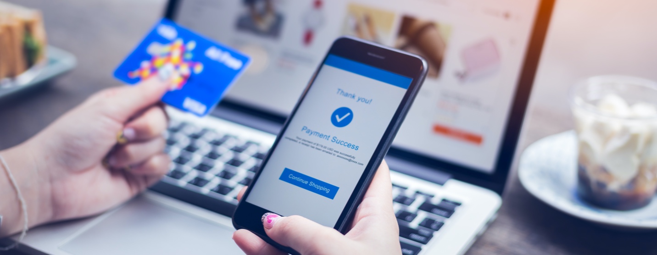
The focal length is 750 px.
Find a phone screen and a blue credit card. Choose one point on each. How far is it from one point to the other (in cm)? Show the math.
Phone screen: at (329, 141), depth ≈ 45.7 cm
Blue credit card: at (184, 67), depth ≈ 54.1 cm
Offset across the image ≈ 11.7 cm
Depth offset = 54.1 − 45.7 = 8.4 cm
Total distance = √(offset across the image² + depth offset²) = √(11.7² + 8.4²) = 14.4 cm
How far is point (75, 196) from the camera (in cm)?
49.7
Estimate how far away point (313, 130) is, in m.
0.465
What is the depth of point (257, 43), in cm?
63.3
